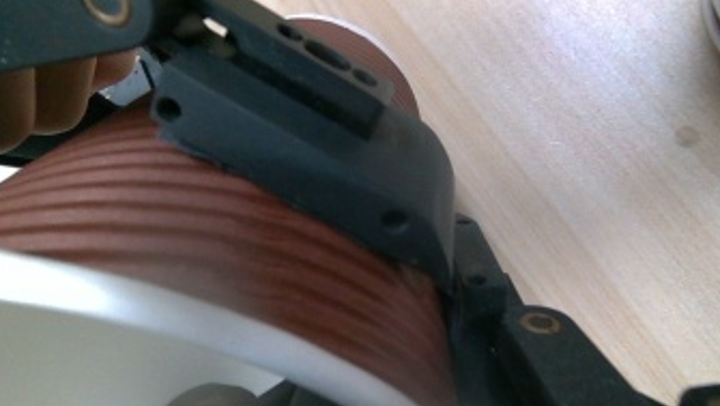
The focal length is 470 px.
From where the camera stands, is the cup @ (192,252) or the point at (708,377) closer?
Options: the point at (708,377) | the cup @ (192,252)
the cup @ (192,252)

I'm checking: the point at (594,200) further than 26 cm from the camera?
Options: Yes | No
No

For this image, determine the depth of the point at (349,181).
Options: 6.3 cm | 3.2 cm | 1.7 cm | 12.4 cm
6.3 cm

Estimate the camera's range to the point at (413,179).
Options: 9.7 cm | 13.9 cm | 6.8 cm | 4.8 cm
6.8 cm

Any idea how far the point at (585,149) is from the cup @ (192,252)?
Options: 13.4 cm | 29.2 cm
13.4 cm

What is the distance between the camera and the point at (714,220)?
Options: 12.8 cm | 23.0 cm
12.8 cm

